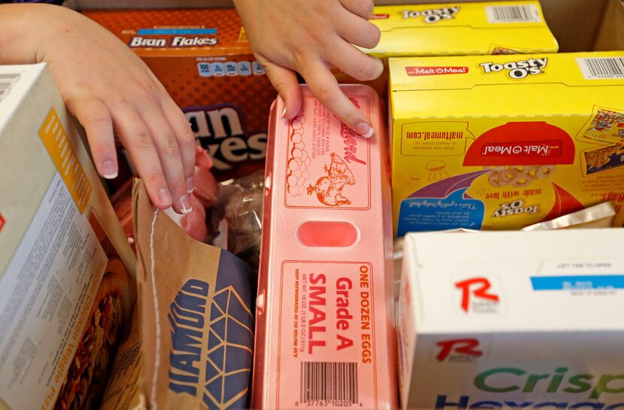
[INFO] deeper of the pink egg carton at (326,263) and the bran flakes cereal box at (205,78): bran flakes cereal box
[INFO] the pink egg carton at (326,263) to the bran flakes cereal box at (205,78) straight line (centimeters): 26
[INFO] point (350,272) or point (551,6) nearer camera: point (350,272)
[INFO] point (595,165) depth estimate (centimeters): 70
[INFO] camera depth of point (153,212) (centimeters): 62
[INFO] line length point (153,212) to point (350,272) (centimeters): 16
